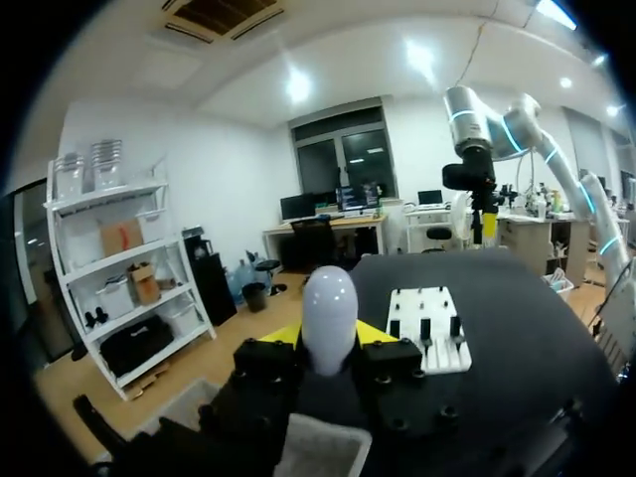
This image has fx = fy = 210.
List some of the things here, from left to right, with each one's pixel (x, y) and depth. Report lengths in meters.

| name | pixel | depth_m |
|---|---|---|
| clear plastic container | [153, 225] | 1.161 |
| clear plastic container | [183, 322] | 1.374 |
| black cabinet | [208, 271] | 1.787 |
| black trash can | [253, 293] | 2.013 |
| wooden desk | [270, 236] | 3.062 |
| computer monitor | [294, 207] | 3.123 |
| computer monitor | [357, 197] | 2.705 |
| computer monitor | [429, 197] | 2.475 |
| black office chair | [433, 233] | 2.043 |
| white pegboard | [445, 353] | 0.279 |

